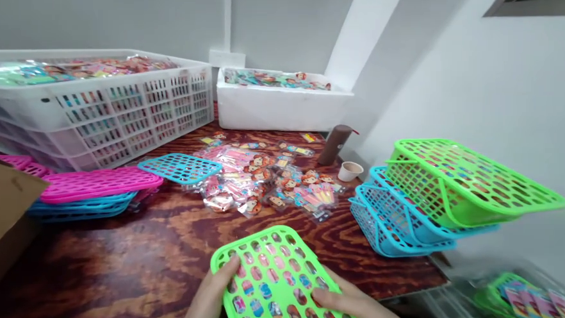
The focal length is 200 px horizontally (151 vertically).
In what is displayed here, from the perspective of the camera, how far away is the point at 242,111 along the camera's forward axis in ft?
2.595

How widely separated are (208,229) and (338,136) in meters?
0.511

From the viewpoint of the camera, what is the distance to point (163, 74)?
0.555 meters

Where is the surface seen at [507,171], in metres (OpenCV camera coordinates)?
(0.354, 0.027, 0.335)

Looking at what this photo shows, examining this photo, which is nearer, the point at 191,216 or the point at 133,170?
the point at 191,216

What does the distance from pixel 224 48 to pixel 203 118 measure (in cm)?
49.6

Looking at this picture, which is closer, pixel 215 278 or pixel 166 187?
pixel 215 278

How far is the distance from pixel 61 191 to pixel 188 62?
663 millimetres

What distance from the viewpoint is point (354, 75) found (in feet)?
2.989

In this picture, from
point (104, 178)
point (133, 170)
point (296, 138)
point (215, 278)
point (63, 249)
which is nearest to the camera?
point (215, 278)

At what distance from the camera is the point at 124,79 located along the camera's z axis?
46.3 centimetres

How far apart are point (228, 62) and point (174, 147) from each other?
25.03 inches

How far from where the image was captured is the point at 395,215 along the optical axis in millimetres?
411

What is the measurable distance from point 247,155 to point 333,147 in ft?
0.941

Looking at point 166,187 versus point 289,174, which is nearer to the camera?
point 166,187

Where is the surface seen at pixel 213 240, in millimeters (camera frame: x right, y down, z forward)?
(-149, 234, 428)

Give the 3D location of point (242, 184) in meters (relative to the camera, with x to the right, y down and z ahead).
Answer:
(-0.112, 0.094, 0.557)

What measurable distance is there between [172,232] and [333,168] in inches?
21.83

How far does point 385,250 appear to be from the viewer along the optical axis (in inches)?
17.37

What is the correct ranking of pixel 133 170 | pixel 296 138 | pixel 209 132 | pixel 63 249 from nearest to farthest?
pixel 63 249, pixel 133 170, pixel 209 132, pixel 296 138

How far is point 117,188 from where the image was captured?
426mm

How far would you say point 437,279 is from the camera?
0.454 m

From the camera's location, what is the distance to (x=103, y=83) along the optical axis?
423 millimetres
